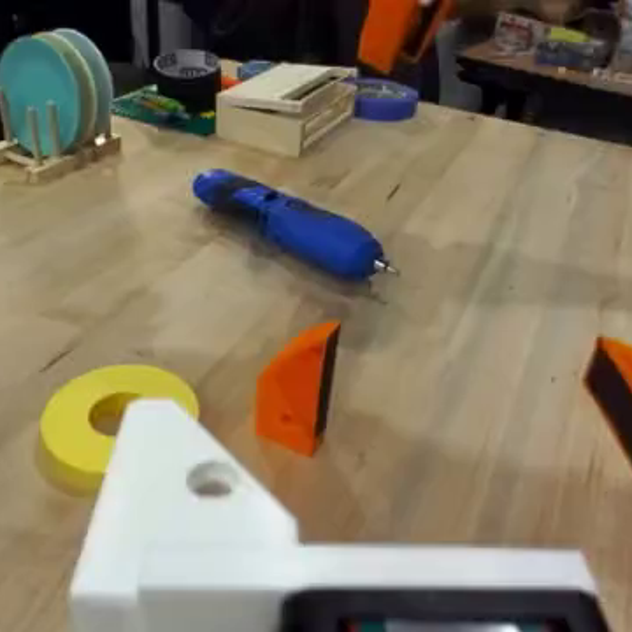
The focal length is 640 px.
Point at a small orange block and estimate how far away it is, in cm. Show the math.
Position in the image: (295, 378)
Edge pixels: (285, 445), (301, 334)
Span in the image = sqrt((301 - 285)**2 + (445 - 334)**2) = 112 px
True span ~ 6.8 cm
Depth = focal length * true span / span in the image = 640 * 6.8 / 112 = 38.9 cm
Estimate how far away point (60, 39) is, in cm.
64.4
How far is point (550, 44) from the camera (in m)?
1.58
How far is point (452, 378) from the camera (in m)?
0.44
